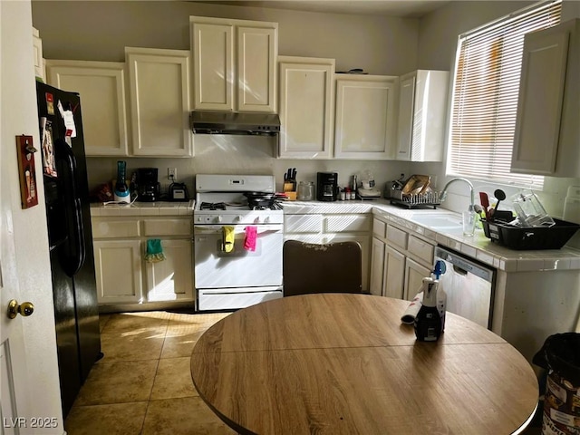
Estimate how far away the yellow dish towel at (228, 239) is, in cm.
328.3
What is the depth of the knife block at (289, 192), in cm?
399.2
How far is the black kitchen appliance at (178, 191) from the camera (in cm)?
369.7
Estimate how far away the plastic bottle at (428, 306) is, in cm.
139.8
